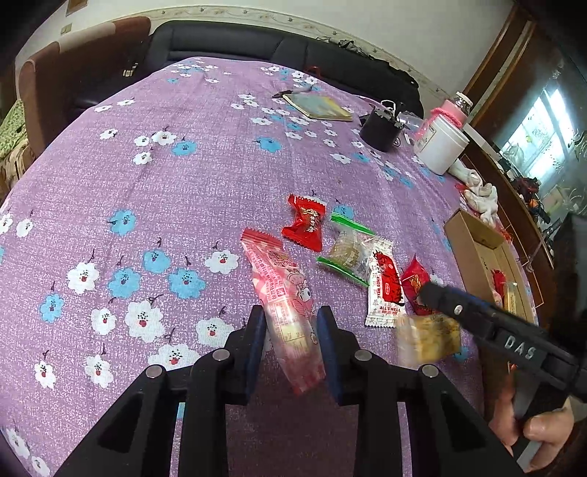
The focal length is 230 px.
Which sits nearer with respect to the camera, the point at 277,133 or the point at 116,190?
the point at 116,190

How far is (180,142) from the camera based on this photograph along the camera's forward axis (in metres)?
0.184

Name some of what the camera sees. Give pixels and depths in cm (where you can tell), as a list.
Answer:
- white jar (442, 143): 31.6 cm
- notebook (317, 106): 32.5 cm
- black pot (382, 128): 28.8 cm
- green-edged clear packet (349, 250)
- red candy (305, 222): 16.3 cm
- pink-topped bottle (455, 110): 33.0 cm

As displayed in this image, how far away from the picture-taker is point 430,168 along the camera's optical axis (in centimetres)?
36.2

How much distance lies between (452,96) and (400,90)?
629mm

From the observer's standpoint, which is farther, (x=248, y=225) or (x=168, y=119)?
(x=168, y=119)

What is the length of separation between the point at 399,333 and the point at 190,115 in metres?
0.305

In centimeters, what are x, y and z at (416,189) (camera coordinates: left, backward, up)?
(-18.2, -27.8, 9.2)

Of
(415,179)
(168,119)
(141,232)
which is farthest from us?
(415,179)

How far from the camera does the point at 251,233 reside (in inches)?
5.77

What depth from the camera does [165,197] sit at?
0.149 metres

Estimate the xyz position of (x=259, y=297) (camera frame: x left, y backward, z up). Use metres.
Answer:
(0.018, -0.128, -0.026)

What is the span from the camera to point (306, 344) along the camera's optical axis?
0.362 feet

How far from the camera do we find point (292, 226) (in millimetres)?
166

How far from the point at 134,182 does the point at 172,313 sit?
0.114 metres

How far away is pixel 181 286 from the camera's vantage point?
0.402 ft

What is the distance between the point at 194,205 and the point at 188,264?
1.92 inches

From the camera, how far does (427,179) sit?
310mm
